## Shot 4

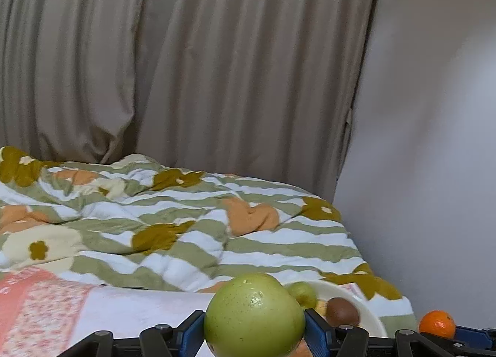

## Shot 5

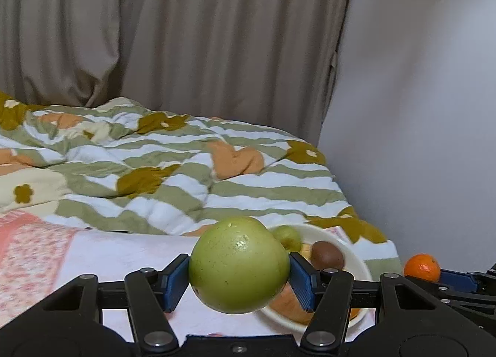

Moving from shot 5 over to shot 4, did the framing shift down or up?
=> up
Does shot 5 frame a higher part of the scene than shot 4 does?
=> no
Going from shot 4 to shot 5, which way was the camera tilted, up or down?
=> down
